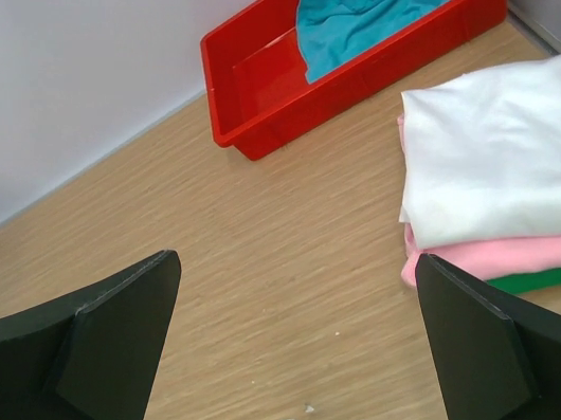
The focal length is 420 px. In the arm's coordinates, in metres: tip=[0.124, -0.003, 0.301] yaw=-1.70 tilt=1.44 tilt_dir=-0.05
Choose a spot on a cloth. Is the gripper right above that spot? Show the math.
Cloth: pixel (523, 150)
Where the gripper would land: (456, 381)
Error right in the image ≈ 0.100 m
Error up in the image ≈ 0.153 m
Image right, in the arm's axes = (cos(yaw), sin(yaw)) = (cos(-1.70), sin(-1.70)) = (-0.129, -0.992)
Image up, in the arm's axes = (-sin(yaw), cos(yaw)) = (0.992, -0.129)
Move = error right * image right + error up * image up = 0.100 * (-0.129, -0.992) + 0.153 * (0.992, -0.129) = (0.139, -0.119) m
Target = tip + move = (0.124, -0.003) + (0.139, -0.119) = (0.263, -0.122) m
Length of the move = sqrt(0.139^2 + (-0.119)^2) = 0.183 m
Lined up (within 0.02 m)? 0.183 >= 0.02, so no
